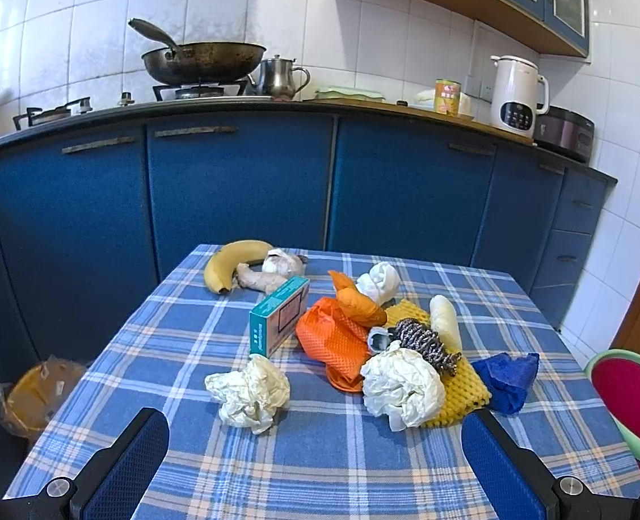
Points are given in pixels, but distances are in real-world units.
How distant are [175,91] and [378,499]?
94.6 cm

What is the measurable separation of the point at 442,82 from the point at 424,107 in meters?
0.179

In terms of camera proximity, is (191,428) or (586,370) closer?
(191,428)

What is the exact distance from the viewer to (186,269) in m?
0.490

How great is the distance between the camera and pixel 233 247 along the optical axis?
0.487 meters

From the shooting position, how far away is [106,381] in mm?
266

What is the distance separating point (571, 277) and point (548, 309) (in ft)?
0.586

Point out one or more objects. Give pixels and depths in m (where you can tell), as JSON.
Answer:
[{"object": "blue cloth", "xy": [507, 378], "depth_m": 0.276}, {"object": "blue plaid tablecloth", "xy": [326, 489], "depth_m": 0.199}, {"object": "yellow foam net", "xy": [466, 393]}, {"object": "whiter paper ball", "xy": [403, 386], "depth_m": 0.239}, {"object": "teal box", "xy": [278, 313], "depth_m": 0.325}, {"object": "dark scrubber", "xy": [425, 345], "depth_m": 0.285}]

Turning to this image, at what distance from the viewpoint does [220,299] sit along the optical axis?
41.9 cm

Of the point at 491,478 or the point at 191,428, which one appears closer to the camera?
the point at 491,478

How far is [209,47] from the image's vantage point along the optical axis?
2.172 ft

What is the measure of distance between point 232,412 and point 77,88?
119.4 centimetres

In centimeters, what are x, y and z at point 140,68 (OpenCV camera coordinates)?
(-57.1, -64.4, 90.9)

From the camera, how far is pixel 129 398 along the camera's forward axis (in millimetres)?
253

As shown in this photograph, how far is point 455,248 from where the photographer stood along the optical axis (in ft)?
3.085

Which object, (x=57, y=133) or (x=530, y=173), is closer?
(x=57, y=133)

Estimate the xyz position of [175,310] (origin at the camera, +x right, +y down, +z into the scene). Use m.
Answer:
(-0.172, 0.057, 0.388)

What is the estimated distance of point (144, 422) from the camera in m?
0.086
